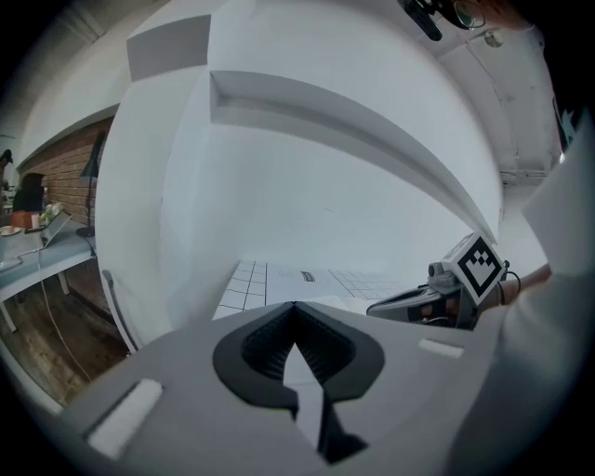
I need to know which of point [295, 366] and point [325, 106] is farther from the camera.
=> My answer is point [325, 106].
Say the depth of point [205, 144].
=> That's 46.4 cm.
Are the camera and point [288, 112] separated by more than 120 cm?
=> no
What's the z-distance of point [305, 155] from the camera?
=> The camera is 55.7 cm from point [305, 155].
Which is the more distant of point [381, 221] and point [229, 221]?
=> Point [381, 221] is further away.
Compute the norm of the vector from point [205, 144] to point [325, 106].
=> Around 53.2 cm, point to point.
